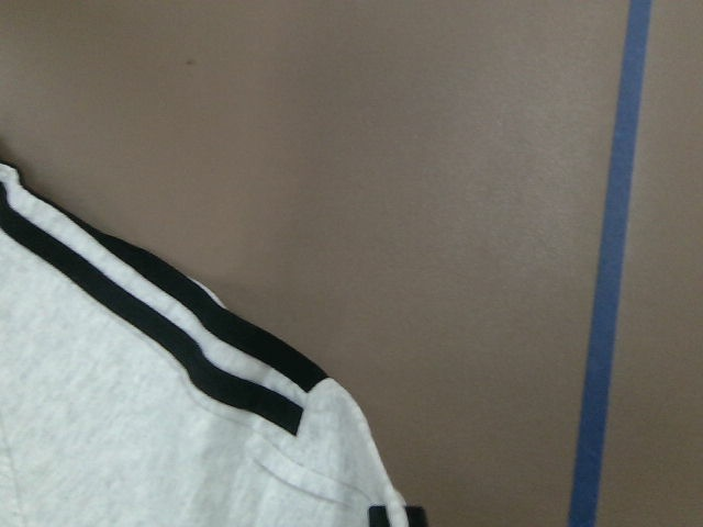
**How far is point (536,214) from where the picture was taken?
A) 13.5cm
B) 22.6cm
C) 37.9cm**
B

**In the actual world, point (309,231) is how far from point (341,362)?
A) 8.7cm
B) 6.2cm**
B

**What's the distance from my viewpoint to point (627,502)?
A) 4.8cm
B) 19.4cm
C) 12.2cm
D) 7.6cm**
B

**In this picture, how far from the camera is point (341,362)?
A) 5.2cm
B) 10.6cm
C) 21.6cm**
C

